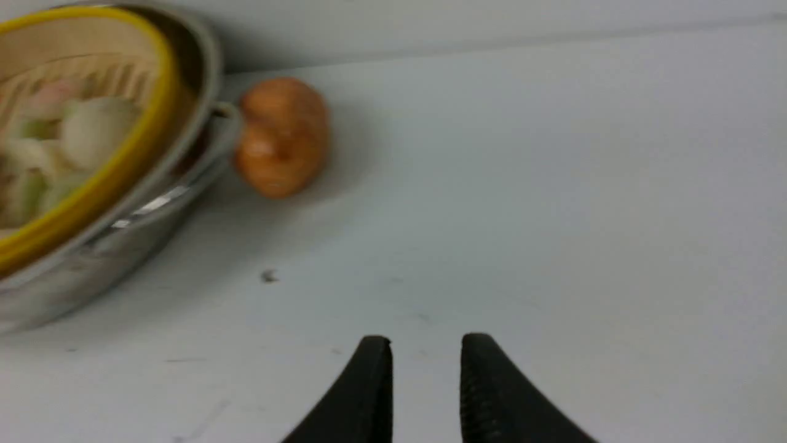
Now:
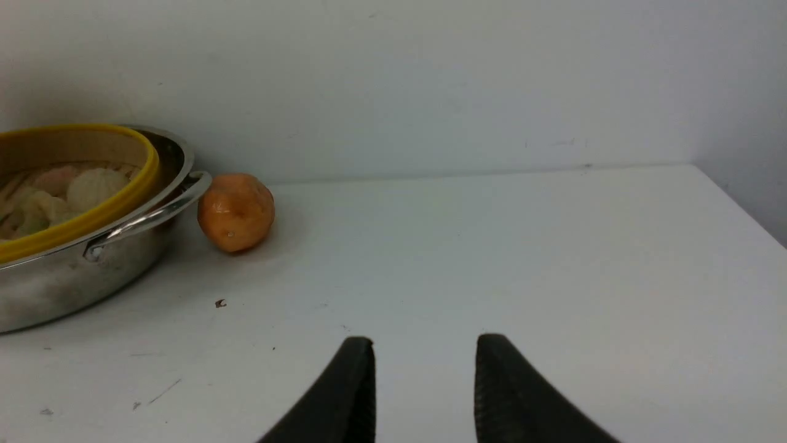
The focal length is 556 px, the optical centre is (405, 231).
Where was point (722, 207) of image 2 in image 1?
out of view
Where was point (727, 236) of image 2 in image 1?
out of view
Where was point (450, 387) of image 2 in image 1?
out of view
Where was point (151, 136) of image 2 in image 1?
[163, 23]
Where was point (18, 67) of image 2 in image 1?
out of view
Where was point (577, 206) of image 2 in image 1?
[759, 112]
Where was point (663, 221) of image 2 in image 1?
out of view
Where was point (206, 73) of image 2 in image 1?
out of view
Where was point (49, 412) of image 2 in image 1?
out of view
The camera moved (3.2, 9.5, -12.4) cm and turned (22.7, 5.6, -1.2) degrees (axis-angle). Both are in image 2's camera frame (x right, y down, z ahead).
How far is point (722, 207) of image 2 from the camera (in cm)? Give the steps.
Match in image 1: out of view, so can't triangulate
Estimated depth ≈ 47.1 cm
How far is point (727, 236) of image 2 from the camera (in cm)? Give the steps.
Match in image 1: out of view, so can't triangulate
Estimated depth ≈ 43.5 cm
